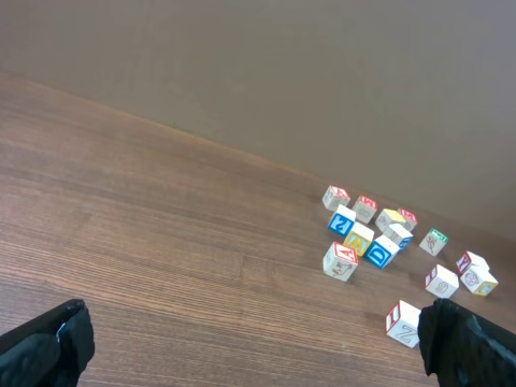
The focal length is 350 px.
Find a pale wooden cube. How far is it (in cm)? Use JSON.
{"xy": [341, 262], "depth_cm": 41.3}
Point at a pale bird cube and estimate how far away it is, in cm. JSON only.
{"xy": [434, 242], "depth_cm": 56.6}
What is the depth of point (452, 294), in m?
0.461
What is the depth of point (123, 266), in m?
0.313
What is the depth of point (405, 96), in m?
0.595
